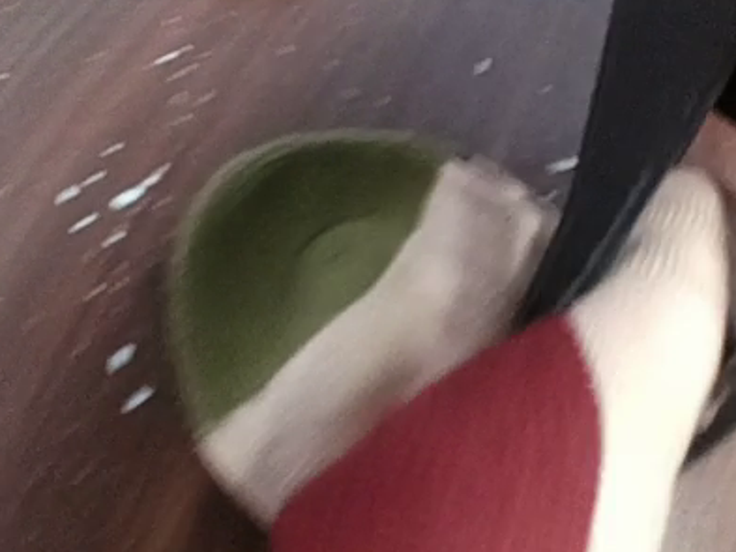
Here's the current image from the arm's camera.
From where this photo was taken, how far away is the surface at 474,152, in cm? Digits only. 16.1
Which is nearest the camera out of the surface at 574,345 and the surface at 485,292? surface at 574,345
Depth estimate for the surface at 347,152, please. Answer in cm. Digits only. 13.0
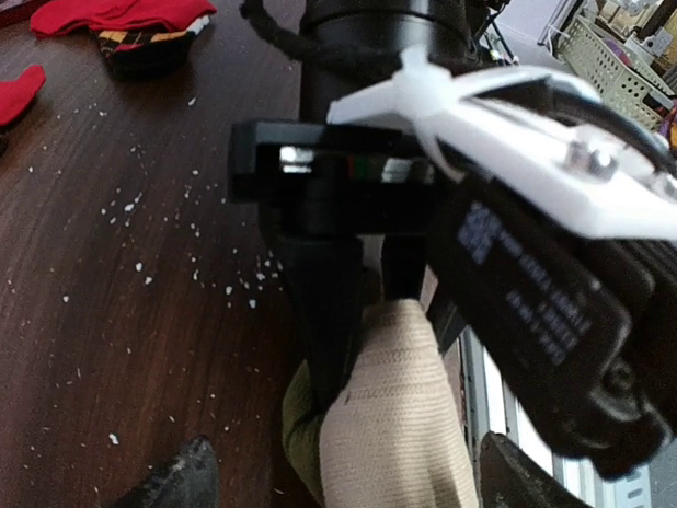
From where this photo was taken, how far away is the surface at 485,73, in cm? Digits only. 5.3
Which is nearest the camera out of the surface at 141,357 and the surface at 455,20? surface at 455,20
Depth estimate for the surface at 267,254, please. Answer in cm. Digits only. 18.3
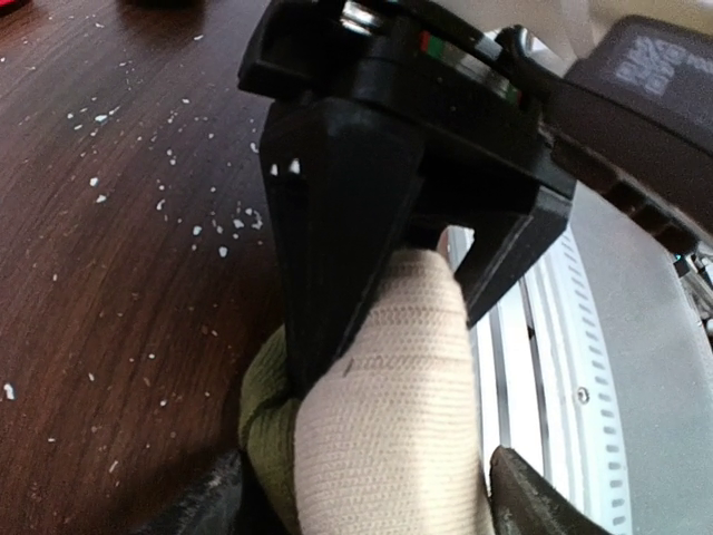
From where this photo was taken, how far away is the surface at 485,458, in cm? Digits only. 13.8
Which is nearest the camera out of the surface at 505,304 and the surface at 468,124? surface at 468,124
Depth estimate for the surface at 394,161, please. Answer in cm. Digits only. 6.6
